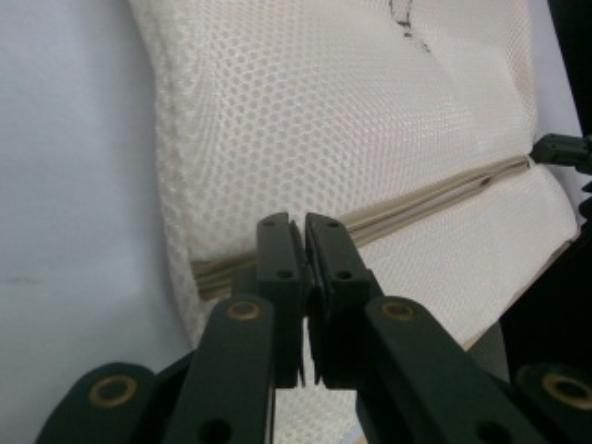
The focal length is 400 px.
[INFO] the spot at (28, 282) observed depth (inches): 4.0
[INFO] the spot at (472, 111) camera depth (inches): 12.0
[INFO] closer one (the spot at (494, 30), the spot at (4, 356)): spot at (4, 356)
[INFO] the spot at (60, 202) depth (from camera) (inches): 4.3
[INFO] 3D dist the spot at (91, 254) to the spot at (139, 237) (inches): 0.6
